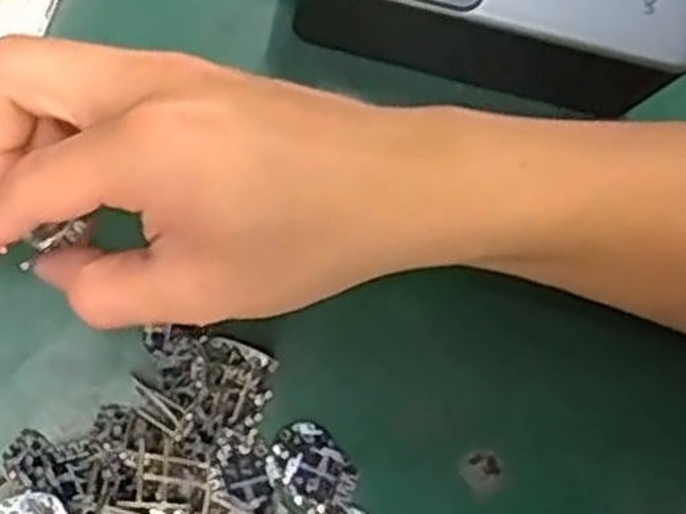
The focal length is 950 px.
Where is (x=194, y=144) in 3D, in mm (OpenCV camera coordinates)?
(-38, -29, 235)

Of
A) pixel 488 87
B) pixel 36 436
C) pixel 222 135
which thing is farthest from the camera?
pixel 488 87

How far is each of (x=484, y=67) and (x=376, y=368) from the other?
0.377 feet

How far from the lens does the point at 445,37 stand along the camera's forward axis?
0.343m

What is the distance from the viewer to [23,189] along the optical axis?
0.246 meters

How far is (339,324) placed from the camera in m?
0.339

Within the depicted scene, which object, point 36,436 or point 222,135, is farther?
point 36,436

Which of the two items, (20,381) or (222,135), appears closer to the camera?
(222,135)

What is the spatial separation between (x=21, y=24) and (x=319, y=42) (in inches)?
4.48

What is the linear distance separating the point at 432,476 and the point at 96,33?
0.203 metres

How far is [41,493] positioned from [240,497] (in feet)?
0.220

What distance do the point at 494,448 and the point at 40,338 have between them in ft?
0.535

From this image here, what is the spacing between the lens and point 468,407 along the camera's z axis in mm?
347

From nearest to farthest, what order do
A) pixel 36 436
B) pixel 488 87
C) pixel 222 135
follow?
1. pixel 222 135
2. pixel 36 436
3. pixel 488 87

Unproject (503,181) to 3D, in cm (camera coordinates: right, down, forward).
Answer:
(4.2, -2.2, 27.5)

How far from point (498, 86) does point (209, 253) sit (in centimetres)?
15.8

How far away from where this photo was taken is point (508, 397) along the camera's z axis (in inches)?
13.75

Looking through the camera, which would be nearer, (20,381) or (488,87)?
(20,381)

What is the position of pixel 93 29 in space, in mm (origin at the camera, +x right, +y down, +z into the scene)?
(-96, -88, 351)

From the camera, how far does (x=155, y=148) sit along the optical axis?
23.3 cm

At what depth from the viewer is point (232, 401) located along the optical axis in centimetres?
32.9

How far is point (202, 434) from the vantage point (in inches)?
12.69

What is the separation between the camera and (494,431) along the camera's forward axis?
0.349 meters
